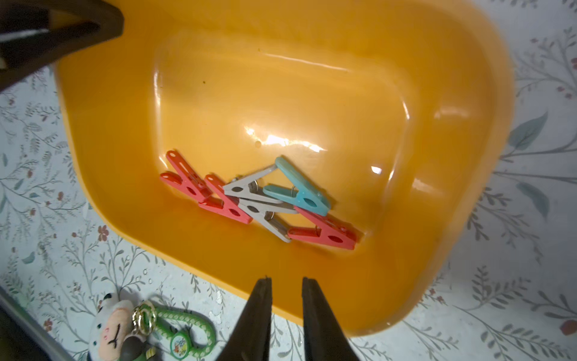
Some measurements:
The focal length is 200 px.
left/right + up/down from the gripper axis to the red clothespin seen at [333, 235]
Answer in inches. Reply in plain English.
The gripper should go 1.5 inches right and 1.0 inches down.

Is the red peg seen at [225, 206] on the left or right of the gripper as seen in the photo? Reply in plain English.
Hmm, left.

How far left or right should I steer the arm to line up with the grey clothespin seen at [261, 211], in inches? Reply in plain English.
It's 0.9 inches left.

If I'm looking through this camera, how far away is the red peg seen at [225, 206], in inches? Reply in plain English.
That's 7.4 inches.

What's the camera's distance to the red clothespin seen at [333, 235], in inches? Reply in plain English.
Looks like 6.4 inches.

